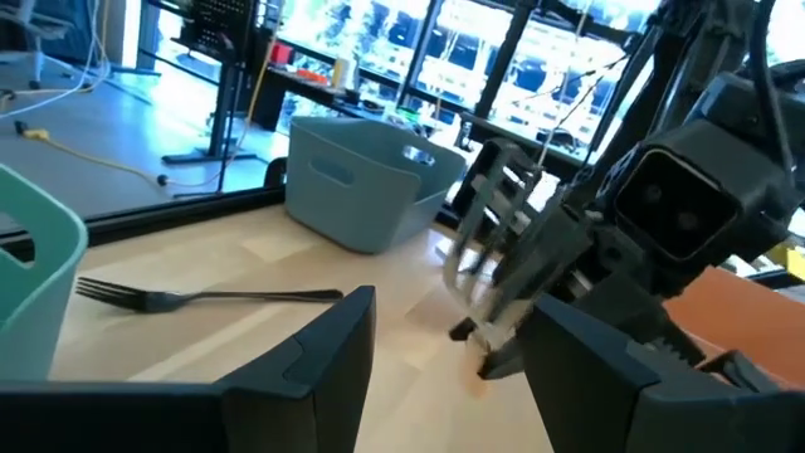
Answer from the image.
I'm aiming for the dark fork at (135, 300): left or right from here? I'm going with left.
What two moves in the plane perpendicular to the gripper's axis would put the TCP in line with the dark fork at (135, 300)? It's 0.214 meters left and 0.096 meters down.
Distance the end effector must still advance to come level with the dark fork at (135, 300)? 0.169 meters.
